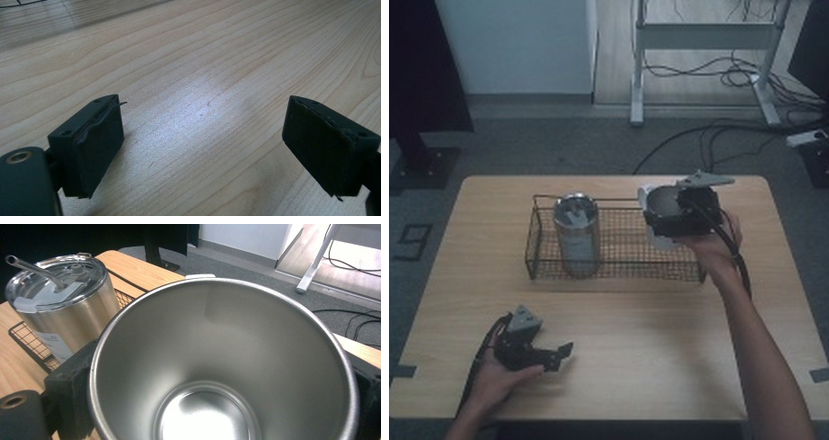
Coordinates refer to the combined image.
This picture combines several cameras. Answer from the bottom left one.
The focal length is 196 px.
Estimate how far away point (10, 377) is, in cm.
30.1
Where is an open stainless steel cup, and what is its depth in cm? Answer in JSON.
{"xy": [225, 359], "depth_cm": 10.4}
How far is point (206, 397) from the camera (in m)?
0.109
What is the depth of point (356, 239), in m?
1.344
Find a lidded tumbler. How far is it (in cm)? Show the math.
Location: (63, 300)
Edge pixels: (23, 320), (98, 260)
Apparent size = √((98 - 23)² + (320 - 260)²) = 96 px
True size ≈ 8.5 cm
Depth = focal length × true size / apparent size = 196 × 8.5 / 96 = 17.4 cm
